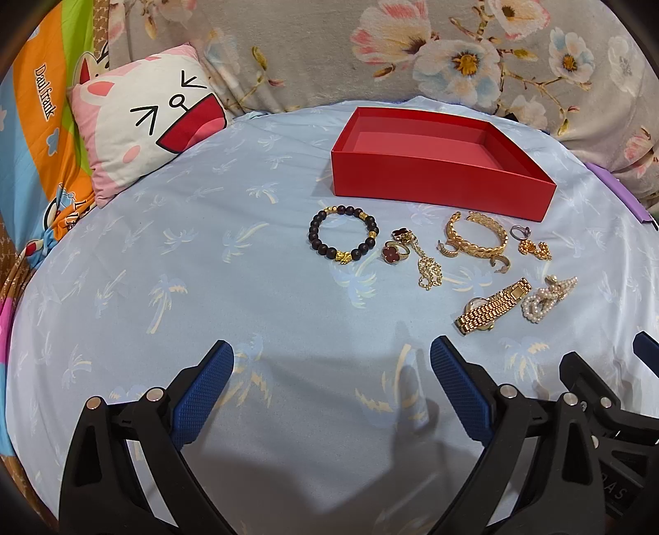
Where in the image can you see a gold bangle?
[477,240]

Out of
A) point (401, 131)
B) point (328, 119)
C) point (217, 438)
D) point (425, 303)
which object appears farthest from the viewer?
point (328, 119)

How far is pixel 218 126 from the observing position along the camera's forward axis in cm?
47.0

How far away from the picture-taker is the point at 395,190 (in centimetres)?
23.3

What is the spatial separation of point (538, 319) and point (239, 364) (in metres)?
0.202

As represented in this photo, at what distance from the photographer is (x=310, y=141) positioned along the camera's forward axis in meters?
0.384

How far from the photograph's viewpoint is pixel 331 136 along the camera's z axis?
0.400 meters

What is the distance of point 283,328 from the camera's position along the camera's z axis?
0.495ft

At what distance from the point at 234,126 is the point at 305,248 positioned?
1.380 ft

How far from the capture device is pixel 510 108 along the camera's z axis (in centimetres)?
43.3

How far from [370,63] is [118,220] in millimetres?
589

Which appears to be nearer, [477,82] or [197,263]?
[197,263]

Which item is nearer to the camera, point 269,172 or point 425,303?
point 425,303

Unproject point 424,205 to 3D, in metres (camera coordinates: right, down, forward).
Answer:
(0.094, -0.062, 0.235)

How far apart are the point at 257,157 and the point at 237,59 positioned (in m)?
0.362

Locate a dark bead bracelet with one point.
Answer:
[344, 236]

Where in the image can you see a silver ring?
(519,233)

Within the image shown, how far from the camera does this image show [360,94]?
19.96 inches

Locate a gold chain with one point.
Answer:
(428, 268)

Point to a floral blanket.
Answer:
(412, 53)

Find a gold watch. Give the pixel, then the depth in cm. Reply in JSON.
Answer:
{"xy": [491, 304], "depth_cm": 14.2}

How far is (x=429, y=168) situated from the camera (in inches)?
8.17

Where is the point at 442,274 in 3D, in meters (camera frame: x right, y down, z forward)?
(0.082, 0.005, 0.171)
